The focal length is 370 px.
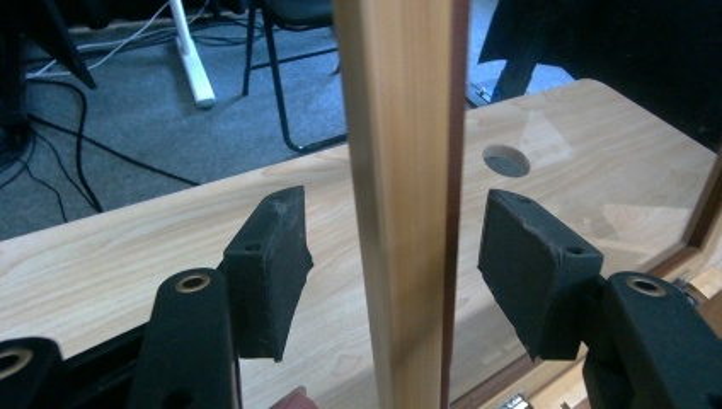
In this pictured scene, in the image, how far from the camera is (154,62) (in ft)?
4.819

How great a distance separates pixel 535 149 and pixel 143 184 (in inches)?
41.82

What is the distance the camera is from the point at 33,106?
1.239 meters

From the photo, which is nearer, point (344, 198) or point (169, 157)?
point (344, 198)

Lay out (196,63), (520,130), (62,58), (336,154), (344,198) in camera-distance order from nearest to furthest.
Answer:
(344,198), (336,154), (520,130), (62,58), (196,63)

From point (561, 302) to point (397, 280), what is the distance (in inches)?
1.36

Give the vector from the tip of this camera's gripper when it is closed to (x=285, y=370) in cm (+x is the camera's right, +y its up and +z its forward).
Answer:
(-5.8, -9.9, 12.0)

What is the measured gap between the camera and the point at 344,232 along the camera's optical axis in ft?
1.003

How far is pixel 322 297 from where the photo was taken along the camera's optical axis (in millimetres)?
267

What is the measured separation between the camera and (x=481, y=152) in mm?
387

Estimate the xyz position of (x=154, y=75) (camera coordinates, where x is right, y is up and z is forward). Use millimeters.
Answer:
(-792, 494, 1413)

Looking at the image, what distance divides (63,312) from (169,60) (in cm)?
152.2

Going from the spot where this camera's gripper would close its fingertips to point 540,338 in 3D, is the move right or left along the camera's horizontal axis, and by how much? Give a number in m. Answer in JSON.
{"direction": "right", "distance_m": 0.028}

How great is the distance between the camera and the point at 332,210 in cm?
31.9

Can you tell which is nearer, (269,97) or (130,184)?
(130,184)

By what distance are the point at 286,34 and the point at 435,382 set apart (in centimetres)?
178.1

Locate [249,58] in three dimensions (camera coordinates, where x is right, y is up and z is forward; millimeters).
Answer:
(-362, 479, 1213)

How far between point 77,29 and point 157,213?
1779 mm

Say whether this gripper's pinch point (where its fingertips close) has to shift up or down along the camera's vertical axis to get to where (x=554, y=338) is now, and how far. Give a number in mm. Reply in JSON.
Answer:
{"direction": "down", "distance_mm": 22}

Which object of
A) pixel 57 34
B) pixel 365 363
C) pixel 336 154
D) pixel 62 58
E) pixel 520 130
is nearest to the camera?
pixel 365 363

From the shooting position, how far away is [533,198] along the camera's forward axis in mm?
351

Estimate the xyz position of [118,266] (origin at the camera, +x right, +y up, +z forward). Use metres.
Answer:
(-0.176, -0.046, 0.268)

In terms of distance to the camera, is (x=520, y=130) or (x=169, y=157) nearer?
(x=520, y=130)

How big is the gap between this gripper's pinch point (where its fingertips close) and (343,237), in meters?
0.193

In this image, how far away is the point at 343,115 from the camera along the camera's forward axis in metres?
1.346

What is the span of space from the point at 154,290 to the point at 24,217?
1028 millimetres

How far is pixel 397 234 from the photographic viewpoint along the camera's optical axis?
0.074m
